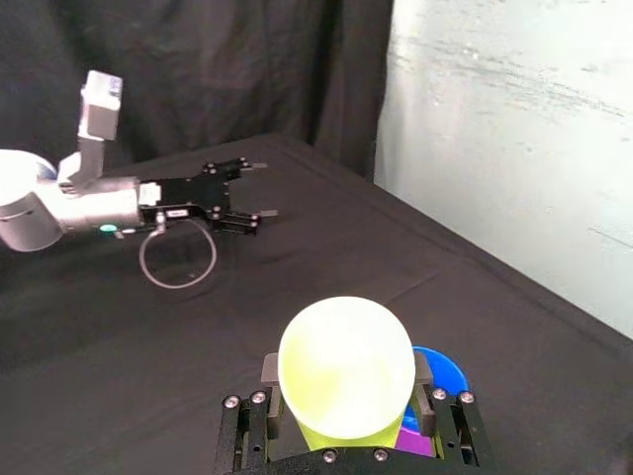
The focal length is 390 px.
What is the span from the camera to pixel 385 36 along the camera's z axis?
2.686ft

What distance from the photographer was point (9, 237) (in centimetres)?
39.4

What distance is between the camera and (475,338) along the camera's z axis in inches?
16.53

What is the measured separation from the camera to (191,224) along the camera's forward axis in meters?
0.616

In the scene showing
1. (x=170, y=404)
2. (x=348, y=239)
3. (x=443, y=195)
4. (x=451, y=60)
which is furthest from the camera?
(x=443, y=195)

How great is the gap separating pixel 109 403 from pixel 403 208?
1.579ft

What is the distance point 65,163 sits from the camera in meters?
0.385

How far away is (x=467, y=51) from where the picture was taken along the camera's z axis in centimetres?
75.8

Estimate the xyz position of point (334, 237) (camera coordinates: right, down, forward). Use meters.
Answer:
(0.021, -0.009, 0.579)

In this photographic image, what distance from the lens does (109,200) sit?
1.333 ft

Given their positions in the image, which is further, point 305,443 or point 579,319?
point 579,319

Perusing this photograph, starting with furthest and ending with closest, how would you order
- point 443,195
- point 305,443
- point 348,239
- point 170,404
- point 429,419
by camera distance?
1. point 443,195
2. point 348,239
3. point 170,404
4. point 305,443
5. point 429,419

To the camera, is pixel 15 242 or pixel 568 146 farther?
pixel 568 146

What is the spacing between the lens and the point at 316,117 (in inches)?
36.66

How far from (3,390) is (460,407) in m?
0.439

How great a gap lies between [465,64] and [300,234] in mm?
503

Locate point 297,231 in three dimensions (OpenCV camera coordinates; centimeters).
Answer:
(-3.5, -1.9, 59.3)

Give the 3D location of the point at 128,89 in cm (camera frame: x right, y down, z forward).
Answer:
(-37.3, -29.9, 74.9)

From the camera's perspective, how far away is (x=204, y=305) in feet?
1.542

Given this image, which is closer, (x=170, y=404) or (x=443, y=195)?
(x=170, y=404)

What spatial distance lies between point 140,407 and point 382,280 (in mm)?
302

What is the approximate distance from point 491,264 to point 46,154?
2.632 feet

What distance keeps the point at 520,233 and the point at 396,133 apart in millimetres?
406
